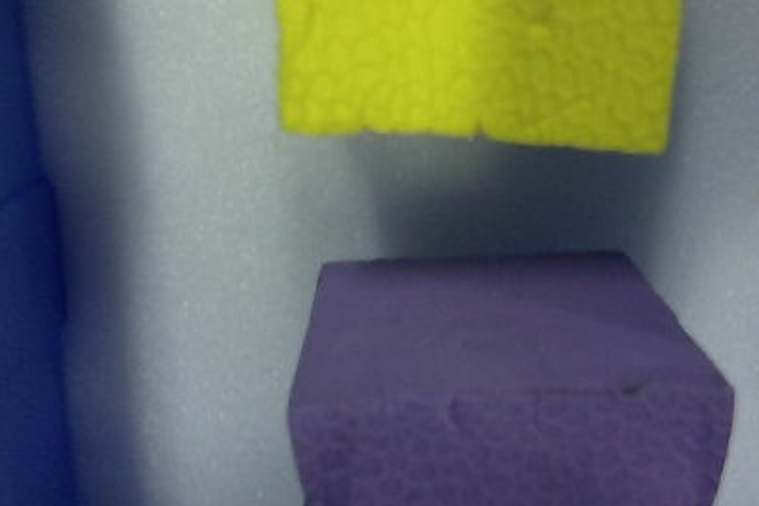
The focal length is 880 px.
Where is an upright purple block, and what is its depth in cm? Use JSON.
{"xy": [508, 453], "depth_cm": 12.2}
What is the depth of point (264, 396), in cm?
21.8
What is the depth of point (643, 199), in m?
0.205
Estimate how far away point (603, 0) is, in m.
0.128
